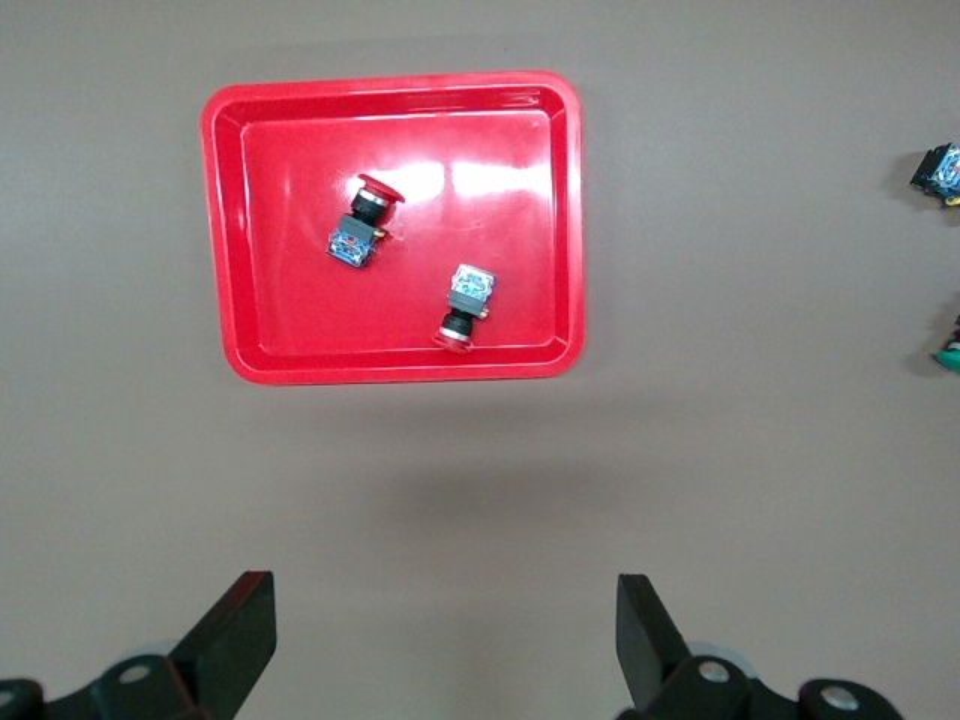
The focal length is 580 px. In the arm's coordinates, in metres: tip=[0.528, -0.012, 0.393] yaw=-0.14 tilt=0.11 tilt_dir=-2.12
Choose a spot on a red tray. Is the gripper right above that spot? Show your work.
Red tray: at (477, 149)
Going straight down, the gripper lands at: (491, 355)
Error right in the image ≈ -0.010 m
Error up in the image ≈ 0.188 m
Image right, in the arm's axes = (cos(yaw), sin(yaw)) = (cos(-0.14), sin(-0.14)) = (0.990, -0.140)
Image up, in the arm's axes = (-sin(yaw), cos(yaw)) = (0.140, 0.990)
Move = error right · image right + error up · image up = -0.010 · (0.990, -0.140) + 0.188 · (0.140, 0.990) = (0.016, 0.188) m
Target = tip + move = (0.528, -0.012) + (0.016, 0.188) = (0.544, 0.176) m
Length of the move = √(0.016² + 0.188²) = 0.189 m
Lined up (within 0.02 m)? 0.189 ≥ 0.02, so no
